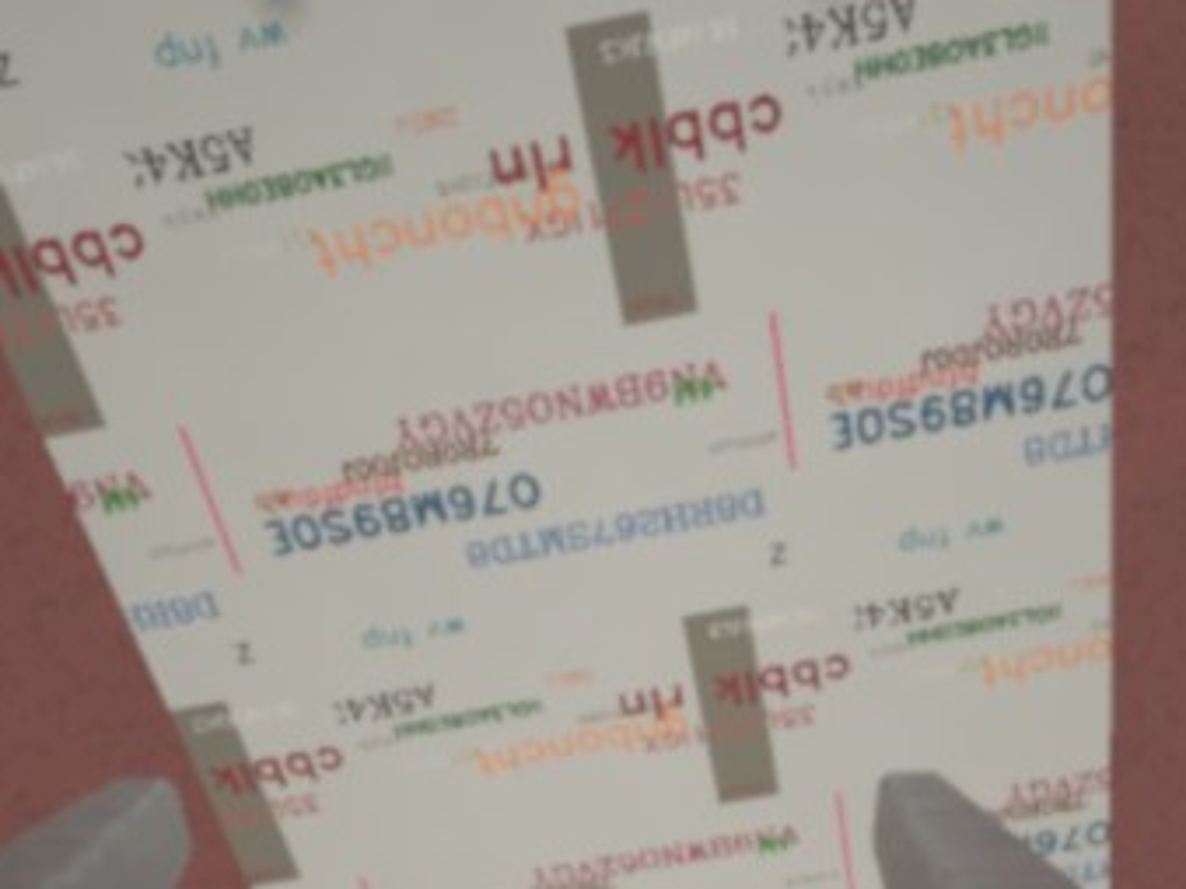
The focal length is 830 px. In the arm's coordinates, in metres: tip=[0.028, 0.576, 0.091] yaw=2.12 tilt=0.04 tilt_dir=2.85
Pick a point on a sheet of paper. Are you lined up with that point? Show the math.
Sheet of paper: pixel (540, 327)
Where the gripper would land: (569, 509)
Gap right in the picture ≈ -0.005 m
Gap up in the picture ≈ 0.038 m
Picture right, in the arm's axes = (cos(yaw), sin(yaw)) = (cos(2.12), sin(2.12)) = (-0.522, 0.853)
Picture up, in the arm's axes = (-sin(yaw), cos(yaw)) = (-0.853, -0.522)
Move = gap right * picture right + gap up * picture up = -0.005 * (-0.522, 0.853) + 0.038 * (-0.853, -0.522) = (-0.030, -0.024) m
Goal = tip + move = (0.028, 0.576) + (-0.030, -0.024) = (-0.002, 0.552) m
Length of the move = sqrt((-0.030)^2 + (-0.024)^2) = 0.038 m
Lined up (within 0.02 m)? 0.038 >= 0.02, so no
